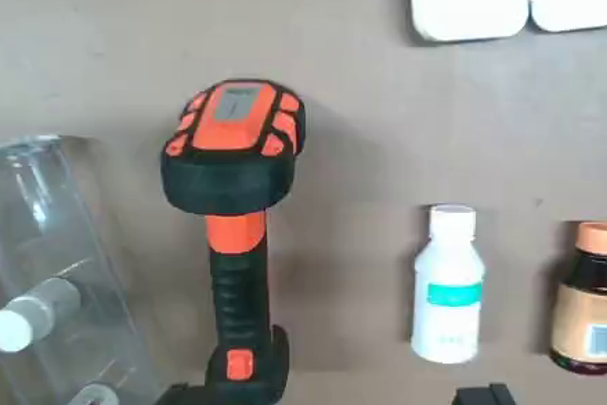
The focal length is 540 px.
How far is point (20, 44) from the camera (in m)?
0.33
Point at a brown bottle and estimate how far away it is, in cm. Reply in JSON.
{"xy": [593, 293], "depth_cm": 34.5}
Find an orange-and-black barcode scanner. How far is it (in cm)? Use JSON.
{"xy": [230, 154], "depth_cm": 26.5}
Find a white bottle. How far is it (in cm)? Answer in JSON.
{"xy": [448, 266], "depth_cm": 33.9}
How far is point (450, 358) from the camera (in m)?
0.35
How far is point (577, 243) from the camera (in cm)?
35.9
